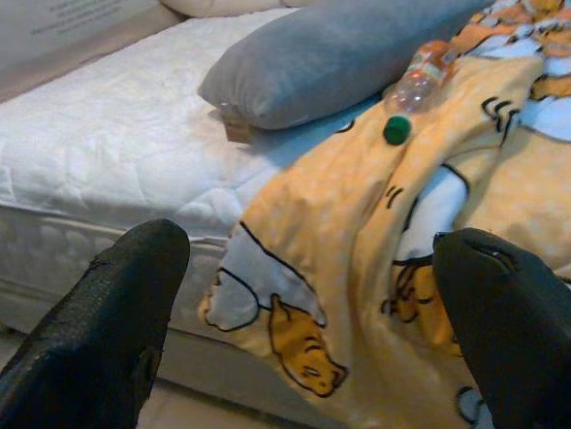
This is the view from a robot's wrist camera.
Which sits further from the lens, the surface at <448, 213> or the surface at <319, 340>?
The surface at <319, 340>
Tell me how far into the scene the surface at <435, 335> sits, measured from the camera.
17.3 inches
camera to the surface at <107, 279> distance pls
2.7 inches
